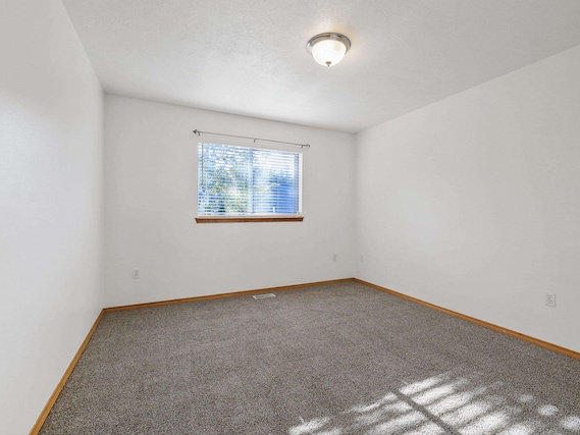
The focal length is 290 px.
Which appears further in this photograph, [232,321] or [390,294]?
[390,294]

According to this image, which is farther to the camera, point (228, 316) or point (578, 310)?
point (228, 316)

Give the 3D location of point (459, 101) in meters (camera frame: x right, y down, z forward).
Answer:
(1.87, -1.28, 3.16)

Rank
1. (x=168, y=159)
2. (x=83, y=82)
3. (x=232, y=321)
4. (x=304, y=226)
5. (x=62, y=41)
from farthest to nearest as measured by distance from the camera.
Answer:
(x=304, y=226) → (x=168, y=159) → (x=232, y=321) → (x=83, y=82) → (x=62, y=41)

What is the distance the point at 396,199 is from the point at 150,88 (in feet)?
10.8

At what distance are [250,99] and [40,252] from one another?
256cm

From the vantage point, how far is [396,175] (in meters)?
4.05

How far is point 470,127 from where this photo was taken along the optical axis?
10.0 ft

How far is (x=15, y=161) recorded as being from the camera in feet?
4.38

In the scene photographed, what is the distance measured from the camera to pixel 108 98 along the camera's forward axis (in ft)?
11.2

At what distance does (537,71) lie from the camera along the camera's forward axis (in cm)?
248

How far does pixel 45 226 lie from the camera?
1.67 metres

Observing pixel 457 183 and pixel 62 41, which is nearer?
pixel 62 41

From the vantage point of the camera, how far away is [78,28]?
2.20 meters

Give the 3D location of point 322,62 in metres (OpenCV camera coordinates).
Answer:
(0.26, -1.22, 2.30)

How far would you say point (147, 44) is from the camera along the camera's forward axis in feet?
7.81

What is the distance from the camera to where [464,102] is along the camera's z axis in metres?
3.11

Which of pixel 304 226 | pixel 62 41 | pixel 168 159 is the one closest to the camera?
pixel 62 41

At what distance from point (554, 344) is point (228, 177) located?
3815mm

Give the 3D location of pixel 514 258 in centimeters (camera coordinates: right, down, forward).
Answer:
(210, 38, 266)

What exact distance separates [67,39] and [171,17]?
2.34ft

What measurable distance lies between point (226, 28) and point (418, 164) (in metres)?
2.71

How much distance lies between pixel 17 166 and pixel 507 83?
368cm
